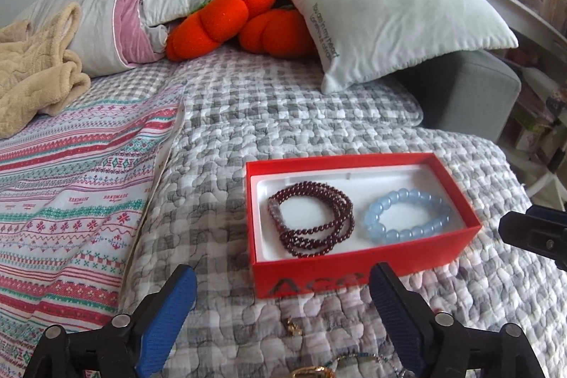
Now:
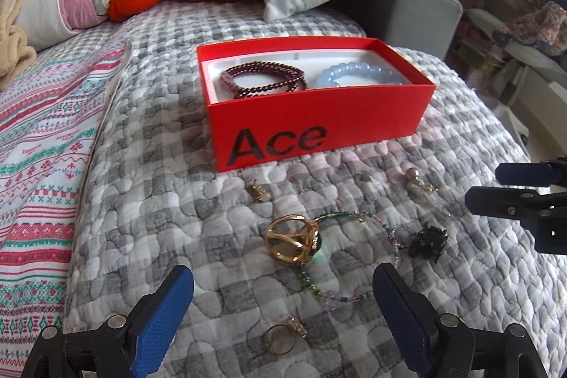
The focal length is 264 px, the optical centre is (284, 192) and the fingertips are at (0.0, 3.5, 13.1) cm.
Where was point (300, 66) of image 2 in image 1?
[351, 191]
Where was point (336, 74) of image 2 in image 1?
[385, 206]
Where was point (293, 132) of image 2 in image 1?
[331, 278]
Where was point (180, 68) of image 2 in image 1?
[231, 158]
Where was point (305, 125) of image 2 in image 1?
[344, 272]
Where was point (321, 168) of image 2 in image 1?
[354, 305]
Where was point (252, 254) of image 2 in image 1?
out of view
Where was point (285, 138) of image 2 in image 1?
[323, 281]
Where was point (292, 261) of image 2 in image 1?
out of view
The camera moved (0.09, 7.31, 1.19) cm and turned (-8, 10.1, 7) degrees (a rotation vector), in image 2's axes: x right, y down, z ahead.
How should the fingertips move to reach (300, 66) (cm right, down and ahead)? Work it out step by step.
Match in image 1: (351, 191)
Lens distortion: too large to triangulate
Depth ≈ 21.2 cm
Right of the camera ≈ 1.4 cm
Down from the camera ≈ -11.0 cm
Offset = (right, down, depth) - fingertips = (1.4, -11.0, 21.2) - (0.0, 3.5, 13.1) = (1.4, -14.5, 8.1) cm
Would the fingertips close on that exact spot? no
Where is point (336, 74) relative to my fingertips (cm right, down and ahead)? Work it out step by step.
Match in image 1: (385, 206)
Lens distortion: too large to triangulate
Depth ≈ 20.0 cm
Right of the camera ≈ 4.3 cm
Down from the camera ≈ -9.7 cm
Offset = (right, down, depth) - fingertips = (4.3, -9.7, 20.0) - (0.0, 3.5, 13.1) = (4.3, -13.2, 6.9) cm
Would the fingertips close on that exact spot? no
